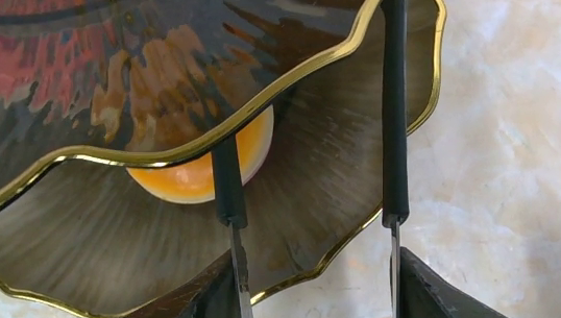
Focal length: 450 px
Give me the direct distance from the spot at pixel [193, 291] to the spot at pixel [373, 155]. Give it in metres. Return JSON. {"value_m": 0.108}
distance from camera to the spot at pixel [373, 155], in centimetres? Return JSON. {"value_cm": 18.9}
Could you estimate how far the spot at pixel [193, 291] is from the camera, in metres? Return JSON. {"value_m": 0.104}
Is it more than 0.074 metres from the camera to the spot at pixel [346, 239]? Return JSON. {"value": true}
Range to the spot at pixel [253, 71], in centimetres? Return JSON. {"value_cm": 8.2}
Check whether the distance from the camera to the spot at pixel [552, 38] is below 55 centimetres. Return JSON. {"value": true}
